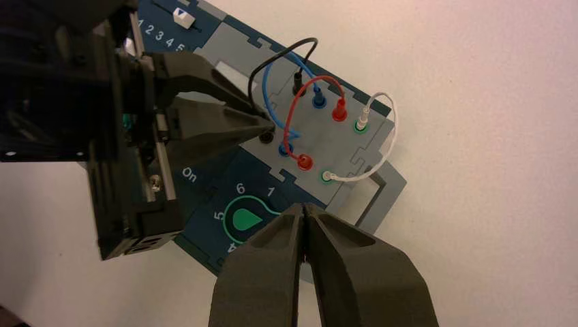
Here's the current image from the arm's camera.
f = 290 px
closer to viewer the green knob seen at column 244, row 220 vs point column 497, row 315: green knob seen at column 244, row 220
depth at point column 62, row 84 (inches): 4.5
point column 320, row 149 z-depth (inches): 10.6
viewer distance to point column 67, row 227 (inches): 14.7
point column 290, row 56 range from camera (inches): 11.4
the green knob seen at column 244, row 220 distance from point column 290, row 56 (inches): 6.5
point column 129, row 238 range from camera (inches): 4.6
